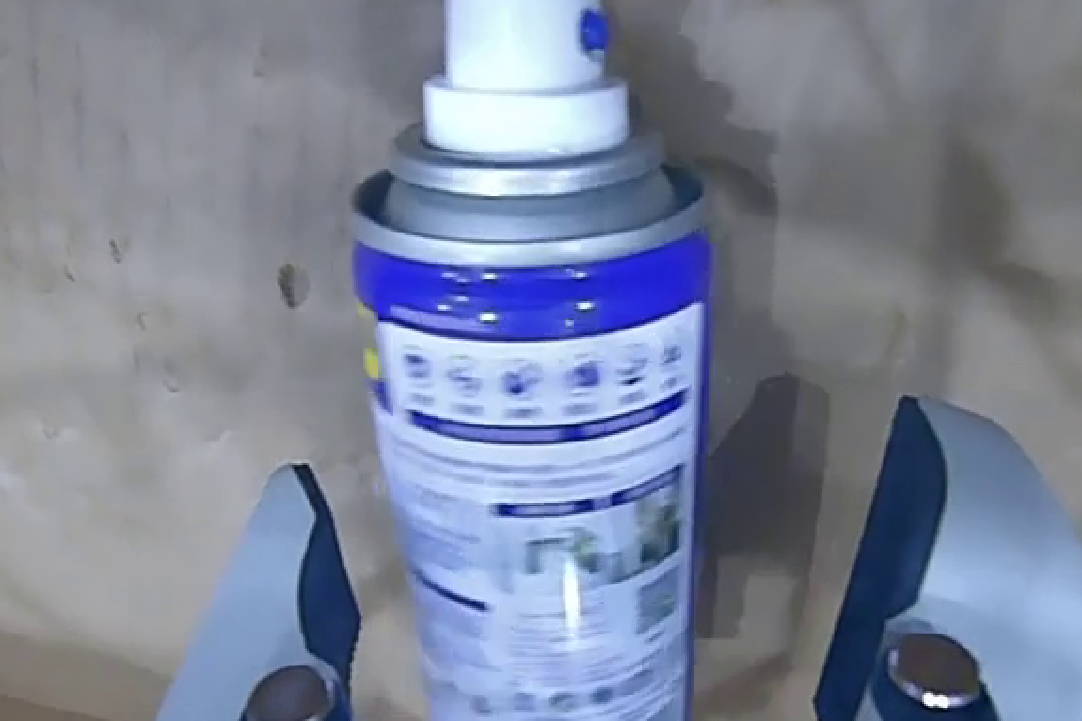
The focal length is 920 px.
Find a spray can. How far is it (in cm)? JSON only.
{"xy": [535, 260], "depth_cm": 9.3}
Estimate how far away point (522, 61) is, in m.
0.09
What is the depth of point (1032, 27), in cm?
11.8
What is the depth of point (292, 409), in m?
0.16
